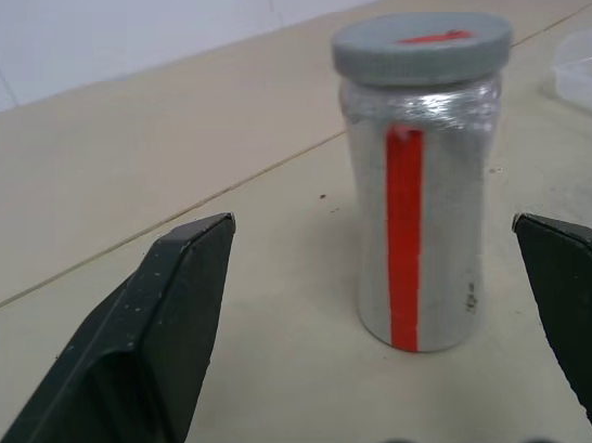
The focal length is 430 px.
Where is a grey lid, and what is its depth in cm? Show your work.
Location: (403, 48)
Endpoints: (333, 48), (509, 48)
Size in pixels = 509 - 333 = 176 px
True size ≈ 4.4 cm
Distance = focal length × true size / size in pixels = 430 × 4.4 / 176 = 10.8 cm
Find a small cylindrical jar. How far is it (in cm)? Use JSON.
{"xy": [420, 93], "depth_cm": 10.4}
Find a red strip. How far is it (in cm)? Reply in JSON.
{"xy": [403, 142], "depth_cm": 10.9}
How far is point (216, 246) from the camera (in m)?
0.089
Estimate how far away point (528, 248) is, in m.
0.097
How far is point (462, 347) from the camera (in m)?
0.143
